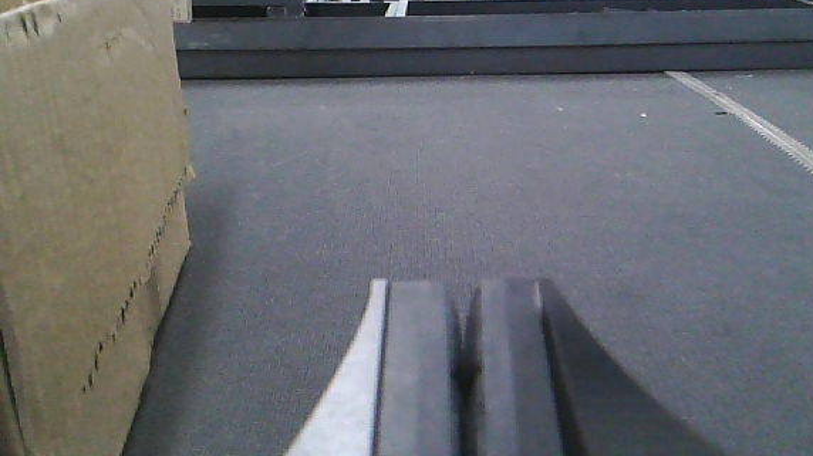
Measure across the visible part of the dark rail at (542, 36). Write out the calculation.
Actual size ≈ 8.1 cm
Endpoints: (542, 14), (543, 72)
Apparent size = √((543 − 542)² + (72 − 14)²) = 58 px
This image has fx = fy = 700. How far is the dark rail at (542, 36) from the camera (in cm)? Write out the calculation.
Distance = focal length × actual size / apparent size = 700 × 8.1 / 58 = 97.8 cm
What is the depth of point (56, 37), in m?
0.26
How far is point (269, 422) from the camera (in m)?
0.34
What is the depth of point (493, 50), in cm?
97.0
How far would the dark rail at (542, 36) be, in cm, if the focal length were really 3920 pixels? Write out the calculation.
Distance = focal length × actual size / apparent size = 3920 × 8.1 / 58 = 547.4 cm
